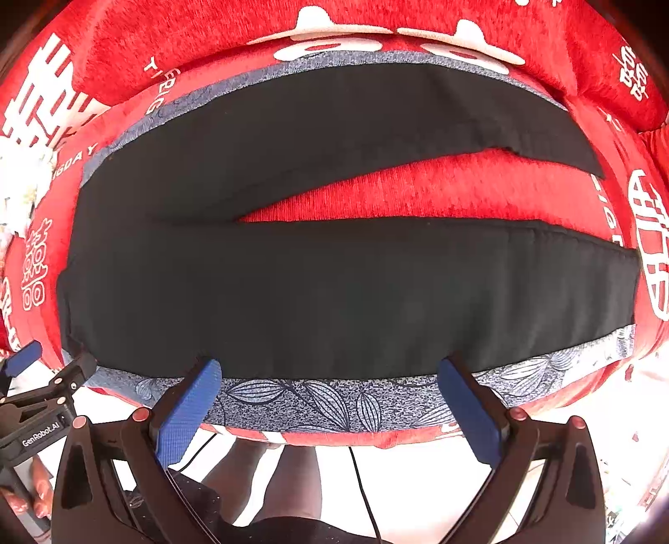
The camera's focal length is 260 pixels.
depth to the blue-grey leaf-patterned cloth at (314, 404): 19cm
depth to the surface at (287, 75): 21cm
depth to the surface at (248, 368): 19cm
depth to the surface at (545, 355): 17cm
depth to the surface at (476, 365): 18cm
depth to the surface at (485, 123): 18cm
